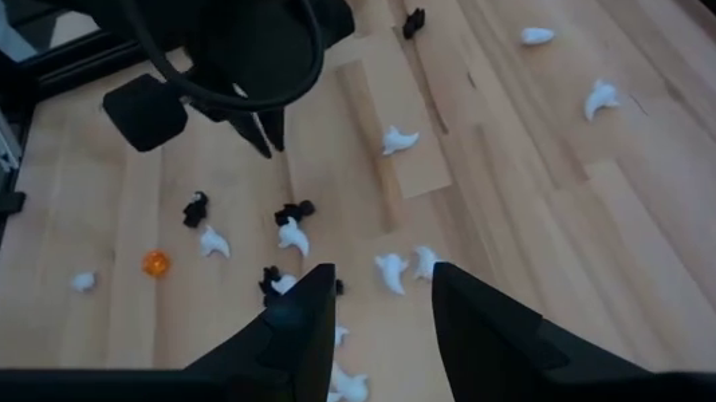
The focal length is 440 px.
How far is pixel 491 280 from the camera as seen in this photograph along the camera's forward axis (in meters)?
0.317

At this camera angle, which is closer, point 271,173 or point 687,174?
point 687,174

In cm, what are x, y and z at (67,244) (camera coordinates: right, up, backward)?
(-29.4, -4.4, -42.8)

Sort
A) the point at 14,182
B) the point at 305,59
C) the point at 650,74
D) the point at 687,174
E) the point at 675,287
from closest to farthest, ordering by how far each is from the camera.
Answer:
the point at 305,59 < the point at 675,287 < the point at 687,174 < the point at 650,74 < the point at 14,182

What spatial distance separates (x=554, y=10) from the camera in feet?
1.397

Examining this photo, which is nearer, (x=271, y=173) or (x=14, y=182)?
(x=271, y=173)

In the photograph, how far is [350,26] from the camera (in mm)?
342

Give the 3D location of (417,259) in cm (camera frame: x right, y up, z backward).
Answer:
(4.5, -4.5, -33.7)

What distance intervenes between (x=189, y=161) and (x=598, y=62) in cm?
39.4

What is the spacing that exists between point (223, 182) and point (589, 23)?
1.221 ft

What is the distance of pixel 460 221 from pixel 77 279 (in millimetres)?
351

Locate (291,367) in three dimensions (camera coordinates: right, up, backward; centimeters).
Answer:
(-0.9, -2.3, -6.0)

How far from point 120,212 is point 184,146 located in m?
0.093

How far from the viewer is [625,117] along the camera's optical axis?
355 millimetres

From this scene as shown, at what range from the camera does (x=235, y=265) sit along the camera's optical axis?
37.1cm

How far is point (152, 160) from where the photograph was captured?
45.7 centimetres

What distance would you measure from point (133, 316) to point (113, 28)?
0.261m

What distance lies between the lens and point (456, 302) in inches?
3.46

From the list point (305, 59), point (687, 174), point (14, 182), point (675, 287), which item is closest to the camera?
point (305, 59)

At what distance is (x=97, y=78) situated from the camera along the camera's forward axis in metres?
0.552

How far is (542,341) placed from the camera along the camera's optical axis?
0.068 metres

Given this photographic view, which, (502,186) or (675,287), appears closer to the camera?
(675,287)

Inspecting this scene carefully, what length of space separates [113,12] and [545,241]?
0.985 feet
